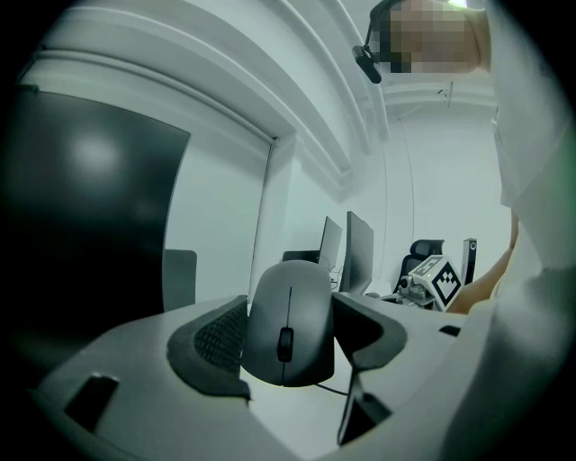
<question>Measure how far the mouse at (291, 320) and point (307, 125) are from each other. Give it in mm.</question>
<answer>1245 mm</answer>
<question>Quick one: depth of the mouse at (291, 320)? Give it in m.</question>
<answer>0.073 m</answer>
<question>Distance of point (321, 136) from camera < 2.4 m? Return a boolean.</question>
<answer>True</answer>
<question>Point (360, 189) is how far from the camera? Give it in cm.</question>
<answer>151.1 cm</answer>
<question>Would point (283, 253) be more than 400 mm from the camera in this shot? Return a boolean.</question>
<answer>True</answer>
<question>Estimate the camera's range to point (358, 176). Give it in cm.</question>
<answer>153.2 cm</answer>
